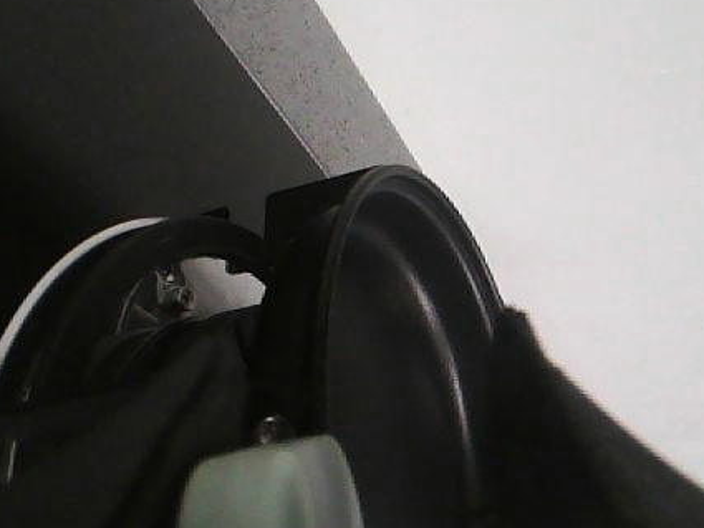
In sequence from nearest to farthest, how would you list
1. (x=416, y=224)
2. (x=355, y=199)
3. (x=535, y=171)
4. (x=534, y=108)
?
(x=355, y=199) < (x=416, y=224) < (x=534, y=108) < (x=535, y=171)

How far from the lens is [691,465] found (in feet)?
2.635

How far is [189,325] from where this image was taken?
0.223 meters

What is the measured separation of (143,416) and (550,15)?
371mm

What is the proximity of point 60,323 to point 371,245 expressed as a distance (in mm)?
99

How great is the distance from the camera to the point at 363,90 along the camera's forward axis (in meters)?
0.457

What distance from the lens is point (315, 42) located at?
412 millimetres

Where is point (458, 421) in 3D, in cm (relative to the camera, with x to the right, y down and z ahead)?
(3.8, 5.7, 29.6)

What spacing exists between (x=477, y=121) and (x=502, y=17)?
0.074 meters

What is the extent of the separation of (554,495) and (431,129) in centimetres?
40.7

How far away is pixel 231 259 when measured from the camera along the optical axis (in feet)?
0.923

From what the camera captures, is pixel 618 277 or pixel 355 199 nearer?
pixel 355 199

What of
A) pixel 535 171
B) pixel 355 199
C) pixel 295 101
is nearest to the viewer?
pixel 355 199

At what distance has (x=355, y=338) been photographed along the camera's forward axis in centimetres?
25.6

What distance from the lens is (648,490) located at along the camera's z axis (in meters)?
0.080

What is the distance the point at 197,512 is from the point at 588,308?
555 millimetres

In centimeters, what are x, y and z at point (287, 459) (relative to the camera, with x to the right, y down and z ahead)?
(-0.8, 2.3, 9.8)

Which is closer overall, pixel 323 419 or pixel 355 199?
pixel 323 419

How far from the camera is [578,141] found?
1.578 feet

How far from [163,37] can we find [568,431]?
0.802 feet

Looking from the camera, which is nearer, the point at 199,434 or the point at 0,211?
the point at 199,434

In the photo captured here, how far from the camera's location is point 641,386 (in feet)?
2.288

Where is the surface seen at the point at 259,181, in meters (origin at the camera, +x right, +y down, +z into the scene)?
(-0.038, -0.034, 0.335)
